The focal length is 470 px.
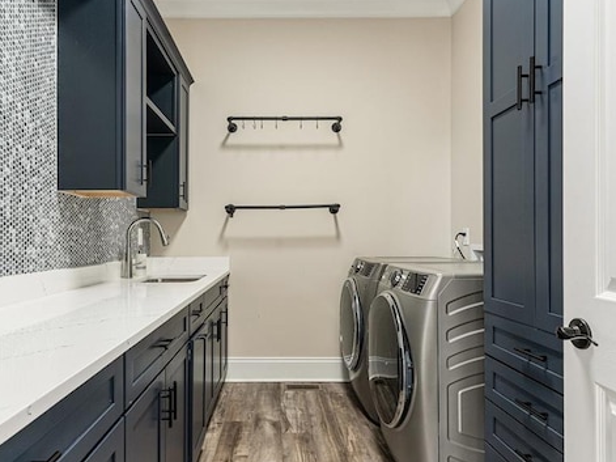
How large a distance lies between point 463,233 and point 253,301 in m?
1.57

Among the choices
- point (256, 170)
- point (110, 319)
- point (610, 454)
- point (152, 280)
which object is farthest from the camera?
point (256, 170)

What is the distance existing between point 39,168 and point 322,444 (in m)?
1.85

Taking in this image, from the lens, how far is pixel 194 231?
3.42 metres

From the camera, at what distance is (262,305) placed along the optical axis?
347 centimetres

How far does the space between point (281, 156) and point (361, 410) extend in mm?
1820

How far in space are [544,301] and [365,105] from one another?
252cm

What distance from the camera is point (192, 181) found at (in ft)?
11.3

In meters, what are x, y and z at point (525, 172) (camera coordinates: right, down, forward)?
(0.61, -0.17, 1.35)

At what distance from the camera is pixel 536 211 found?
1.29 m

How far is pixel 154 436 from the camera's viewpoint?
137cm

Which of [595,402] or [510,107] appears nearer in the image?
[595,402]

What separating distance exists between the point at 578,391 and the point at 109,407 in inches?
40.2

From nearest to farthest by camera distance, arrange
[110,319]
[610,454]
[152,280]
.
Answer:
[610,454] → [110,319] → [152,280]

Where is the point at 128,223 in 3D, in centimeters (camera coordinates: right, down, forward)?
(-112, -5, 288)

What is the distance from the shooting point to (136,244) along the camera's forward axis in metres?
2.96

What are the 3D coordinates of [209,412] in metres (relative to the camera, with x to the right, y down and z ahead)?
(-0.53, 0.98, 2.51)

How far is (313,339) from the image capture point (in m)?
3.48

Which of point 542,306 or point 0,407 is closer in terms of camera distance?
point 0,407

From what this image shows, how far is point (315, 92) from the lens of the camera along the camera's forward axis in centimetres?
349

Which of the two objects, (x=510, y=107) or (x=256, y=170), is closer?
(x=510, y=107)

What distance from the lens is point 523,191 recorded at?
1352 mm

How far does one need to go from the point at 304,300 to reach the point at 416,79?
6.06 ft
